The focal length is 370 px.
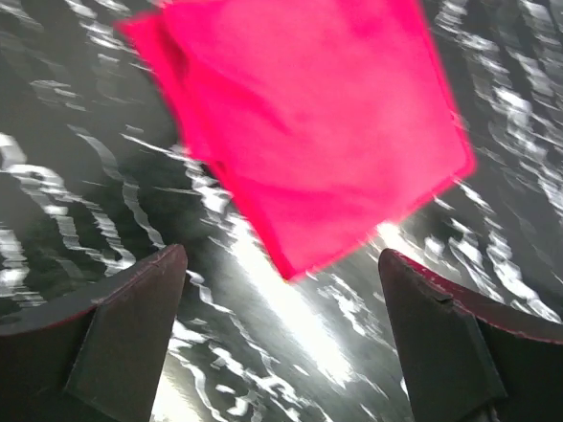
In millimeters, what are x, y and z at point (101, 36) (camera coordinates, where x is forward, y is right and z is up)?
(306, -148, 144)

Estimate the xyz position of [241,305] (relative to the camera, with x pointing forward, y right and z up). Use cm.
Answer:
(32.6, -3.4, -8.2)

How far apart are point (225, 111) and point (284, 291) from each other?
0.164m

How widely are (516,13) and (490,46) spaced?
0.211ft

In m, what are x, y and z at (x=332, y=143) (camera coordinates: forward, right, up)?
(0.334, 0.046, 0.061)

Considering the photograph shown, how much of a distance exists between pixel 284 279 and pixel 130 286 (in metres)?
0.245

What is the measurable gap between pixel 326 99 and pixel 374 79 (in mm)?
52

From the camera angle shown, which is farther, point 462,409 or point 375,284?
point 375,284

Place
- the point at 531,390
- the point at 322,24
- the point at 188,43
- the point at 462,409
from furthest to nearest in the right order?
the point at 322,24 > the point at 188,43 > the point at 462,409 > the point at 531,390

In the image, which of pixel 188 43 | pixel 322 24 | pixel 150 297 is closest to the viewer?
pixel 150 297

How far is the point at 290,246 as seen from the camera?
327mm

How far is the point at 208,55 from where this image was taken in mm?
276

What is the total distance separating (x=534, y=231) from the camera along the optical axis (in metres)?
0.429

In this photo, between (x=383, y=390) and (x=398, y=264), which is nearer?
(x=398, y=264)

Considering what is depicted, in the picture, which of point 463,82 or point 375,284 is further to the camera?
point 463,82

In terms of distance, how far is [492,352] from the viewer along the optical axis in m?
0.071

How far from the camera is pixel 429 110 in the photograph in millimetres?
357

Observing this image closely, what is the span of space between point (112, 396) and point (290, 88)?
0.907 ft

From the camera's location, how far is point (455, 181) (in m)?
0.400

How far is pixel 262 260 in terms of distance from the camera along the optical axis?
33.3cm

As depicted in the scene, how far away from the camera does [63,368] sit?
0.071m

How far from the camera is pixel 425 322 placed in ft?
0.346

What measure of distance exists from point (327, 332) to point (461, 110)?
281 millimetres
